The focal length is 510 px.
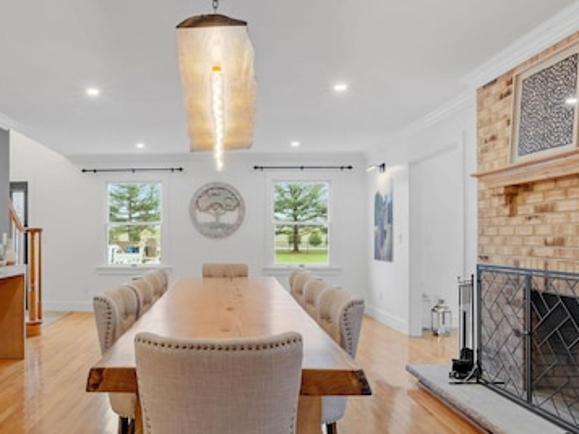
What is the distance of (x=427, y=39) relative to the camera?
11.3 feet

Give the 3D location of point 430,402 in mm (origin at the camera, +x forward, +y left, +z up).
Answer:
(3802, -981, -1337)

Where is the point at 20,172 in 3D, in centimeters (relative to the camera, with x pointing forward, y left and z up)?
(760, 428, 72)

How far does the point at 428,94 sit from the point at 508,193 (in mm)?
1363

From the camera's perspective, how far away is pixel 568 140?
10.7 ft

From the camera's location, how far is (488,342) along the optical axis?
4082 millimetres

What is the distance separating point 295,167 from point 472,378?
15.2 ft

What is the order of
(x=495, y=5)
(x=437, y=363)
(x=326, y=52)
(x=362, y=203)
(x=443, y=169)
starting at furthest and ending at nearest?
1. (x=362, y=203)
2. (x=443, y=169)
3. (x=437, y=363)
4. (x=326, y=52)
5. (x=495, y=5)

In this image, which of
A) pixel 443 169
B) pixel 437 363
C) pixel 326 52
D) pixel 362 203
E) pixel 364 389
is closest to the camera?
pixel 364 389

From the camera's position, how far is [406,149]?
6.49 m

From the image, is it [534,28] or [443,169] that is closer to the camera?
[534,28]

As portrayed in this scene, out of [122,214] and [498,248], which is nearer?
[498,248]

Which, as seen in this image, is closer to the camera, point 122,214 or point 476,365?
point 476,365

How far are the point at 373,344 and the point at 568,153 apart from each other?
322 centimetres

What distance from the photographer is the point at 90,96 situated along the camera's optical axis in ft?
14.2

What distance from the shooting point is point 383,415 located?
3475 mm

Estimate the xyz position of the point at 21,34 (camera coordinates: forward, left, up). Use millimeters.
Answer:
(2937, 1621, 1107)

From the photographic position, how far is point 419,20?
314 cm

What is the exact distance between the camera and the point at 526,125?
3674 mm

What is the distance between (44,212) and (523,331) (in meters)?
6.68

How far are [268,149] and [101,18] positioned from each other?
467cm

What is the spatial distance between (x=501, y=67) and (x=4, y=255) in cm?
435

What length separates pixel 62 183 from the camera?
24.8ft
